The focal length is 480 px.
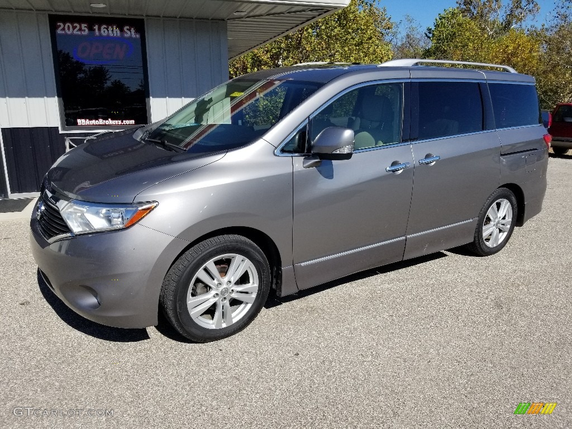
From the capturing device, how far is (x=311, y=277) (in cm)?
362

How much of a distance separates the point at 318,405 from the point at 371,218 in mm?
1580

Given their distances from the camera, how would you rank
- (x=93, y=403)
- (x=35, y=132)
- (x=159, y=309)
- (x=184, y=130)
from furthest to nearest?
(x=35, y=132), (x=184, y=130), (x=159, y=309), (x=93, y=403)

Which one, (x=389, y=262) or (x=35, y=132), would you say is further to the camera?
(x=35, y=132)

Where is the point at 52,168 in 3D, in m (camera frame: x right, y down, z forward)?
(-1.81, -0.35, 3.71)

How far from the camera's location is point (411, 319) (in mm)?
3736

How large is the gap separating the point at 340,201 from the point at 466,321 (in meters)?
1.37

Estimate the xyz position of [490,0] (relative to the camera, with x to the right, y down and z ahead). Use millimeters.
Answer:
(20543, -21499, 48188)

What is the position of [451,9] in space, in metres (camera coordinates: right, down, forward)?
(12.35, -15.31, 35.72)

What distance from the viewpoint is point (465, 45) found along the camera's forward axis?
3172 centimetres

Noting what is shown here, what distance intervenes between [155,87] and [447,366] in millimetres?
6438

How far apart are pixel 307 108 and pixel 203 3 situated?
14.0 ft

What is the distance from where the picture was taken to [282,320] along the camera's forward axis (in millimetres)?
3664

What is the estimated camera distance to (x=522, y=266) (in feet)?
16.0

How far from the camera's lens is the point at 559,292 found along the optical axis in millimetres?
4270

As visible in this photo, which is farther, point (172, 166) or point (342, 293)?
point (342, 293)

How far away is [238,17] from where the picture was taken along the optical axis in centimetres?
791

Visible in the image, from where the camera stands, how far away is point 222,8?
710 cm

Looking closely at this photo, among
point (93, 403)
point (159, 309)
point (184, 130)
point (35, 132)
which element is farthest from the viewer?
point (35, 132)

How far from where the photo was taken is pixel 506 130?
15.8 ft

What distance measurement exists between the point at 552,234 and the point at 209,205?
4.83m

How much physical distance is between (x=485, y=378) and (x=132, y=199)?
2.44m

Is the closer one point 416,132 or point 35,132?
point 416,132
